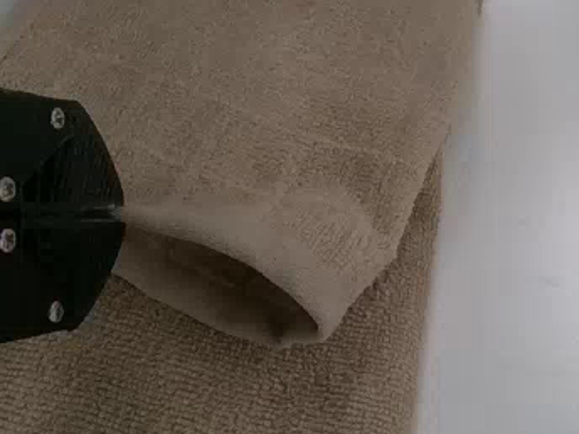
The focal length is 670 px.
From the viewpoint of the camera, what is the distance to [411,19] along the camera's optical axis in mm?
298

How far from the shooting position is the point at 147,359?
8.23 inches

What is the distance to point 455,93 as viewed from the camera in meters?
0.281

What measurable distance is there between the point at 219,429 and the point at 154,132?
10.6 centimetres

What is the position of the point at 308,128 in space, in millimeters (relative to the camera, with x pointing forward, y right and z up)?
(254, 8, 34)

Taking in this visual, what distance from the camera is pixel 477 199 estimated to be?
283 mm

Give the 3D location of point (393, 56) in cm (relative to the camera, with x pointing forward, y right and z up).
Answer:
(28.3, 4.5, 7.0)

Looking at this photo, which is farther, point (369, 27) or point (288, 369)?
point (369, 27)

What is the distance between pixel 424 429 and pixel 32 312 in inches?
5.62

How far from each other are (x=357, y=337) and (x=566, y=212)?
0.422 feet

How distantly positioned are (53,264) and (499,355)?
0.171 m

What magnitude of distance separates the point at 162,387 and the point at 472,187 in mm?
157

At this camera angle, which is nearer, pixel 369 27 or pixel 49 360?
pixel 49 360

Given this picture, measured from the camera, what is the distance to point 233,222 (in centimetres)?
21.5

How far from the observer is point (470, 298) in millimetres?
257

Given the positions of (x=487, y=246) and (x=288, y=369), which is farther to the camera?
(x=487, y=246)

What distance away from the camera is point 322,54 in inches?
10.85

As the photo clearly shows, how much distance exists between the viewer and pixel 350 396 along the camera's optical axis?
0.215 meters

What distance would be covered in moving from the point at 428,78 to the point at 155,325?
0.153 meters

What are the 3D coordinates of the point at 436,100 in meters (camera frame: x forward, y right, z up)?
(0.274, 0.062, 0.049)

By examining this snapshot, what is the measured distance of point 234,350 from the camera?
216mm
